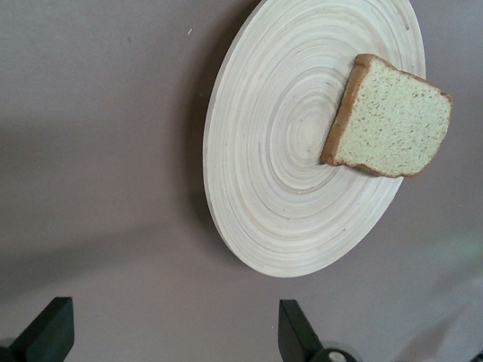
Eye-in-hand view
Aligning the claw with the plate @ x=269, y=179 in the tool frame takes 3.1 inches to the right and 1.7 inches up.
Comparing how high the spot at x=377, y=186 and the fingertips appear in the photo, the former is higher.
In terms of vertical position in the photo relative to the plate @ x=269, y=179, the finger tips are further down.
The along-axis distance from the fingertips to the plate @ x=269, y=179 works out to 7.1 inches.
